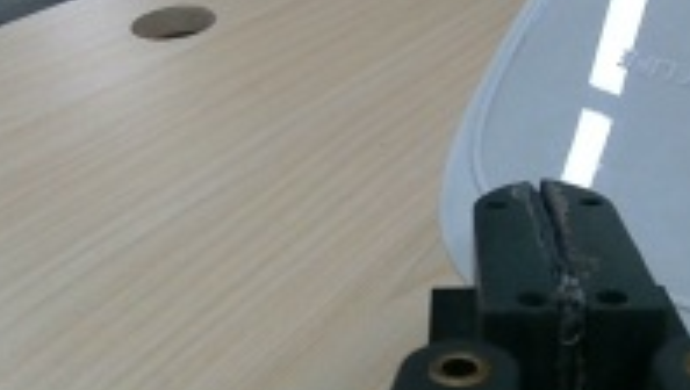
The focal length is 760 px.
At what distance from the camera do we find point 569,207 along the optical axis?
0.318 ft

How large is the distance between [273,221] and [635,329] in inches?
9.75

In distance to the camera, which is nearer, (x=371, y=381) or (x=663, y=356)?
(x=663, y=356)

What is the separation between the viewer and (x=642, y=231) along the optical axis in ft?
0.353

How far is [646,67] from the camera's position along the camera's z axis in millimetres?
128

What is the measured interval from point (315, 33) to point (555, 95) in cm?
34.7

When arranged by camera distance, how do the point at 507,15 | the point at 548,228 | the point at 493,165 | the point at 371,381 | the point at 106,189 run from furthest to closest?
1. the point at 507,15
2. the point at 106,189
3. the point at 371,381
4. the point at 493,165
5. the point at 548,228

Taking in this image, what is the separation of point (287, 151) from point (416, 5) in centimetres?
18.9

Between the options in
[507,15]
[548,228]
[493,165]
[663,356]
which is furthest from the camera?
[507,15]

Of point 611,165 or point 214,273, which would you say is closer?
point 611,165

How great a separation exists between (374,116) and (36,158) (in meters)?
0.154

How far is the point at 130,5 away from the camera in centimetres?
51.1

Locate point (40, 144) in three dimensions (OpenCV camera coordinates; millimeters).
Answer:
(-138, -24, 376)

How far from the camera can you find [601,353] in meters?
0.075

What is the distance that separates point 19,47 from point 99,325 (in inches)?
10.03

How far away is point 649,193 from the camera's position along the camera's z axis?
0.366 ft

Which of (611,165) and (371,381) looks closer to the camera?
(611,165)

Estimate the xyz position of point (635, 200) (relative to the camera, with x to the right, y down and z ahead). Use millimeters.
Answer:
(45, 1, 112)

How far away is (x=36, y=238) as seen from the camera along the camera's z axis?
1.039 feet

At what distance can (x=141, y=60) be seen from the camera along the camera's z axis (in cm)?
44.3

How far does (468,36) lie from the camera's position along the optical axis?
452mm

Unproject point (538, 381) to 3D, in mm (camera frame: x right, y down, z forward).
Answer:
(20, 20, 77)

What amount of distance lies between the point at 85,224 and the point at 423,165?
5.54 inches
